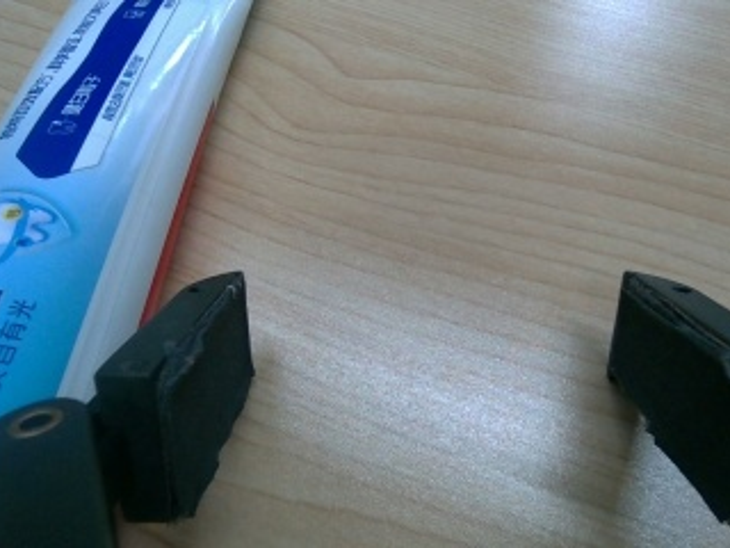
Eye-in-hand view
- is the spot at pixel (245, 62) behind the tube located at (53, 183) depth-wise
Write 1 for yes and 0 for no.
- 1
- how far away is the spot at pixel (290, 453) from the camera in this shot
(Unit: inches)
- The spot at pixel (290, 453) appears at a camera distance of 3.9 in.
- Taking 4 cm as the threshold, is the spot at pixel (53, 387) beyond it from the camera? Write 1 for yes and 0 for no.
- 1
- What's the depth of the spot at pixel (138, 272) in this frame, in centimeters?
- Relative to the camera, the spot at pixel (138, 272) sits at a depth of 9.6 cm.
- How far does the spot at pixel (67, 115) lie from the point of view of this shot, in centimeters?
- The spot at pixel (67, 115) is at a depth of 10.3 cm.
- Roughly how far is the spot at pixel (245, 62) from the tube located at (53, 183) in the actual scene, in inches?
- The straight-line distance between the spot at pixel (245, 62) and the tube located at (53, 183) is 3.2 in.
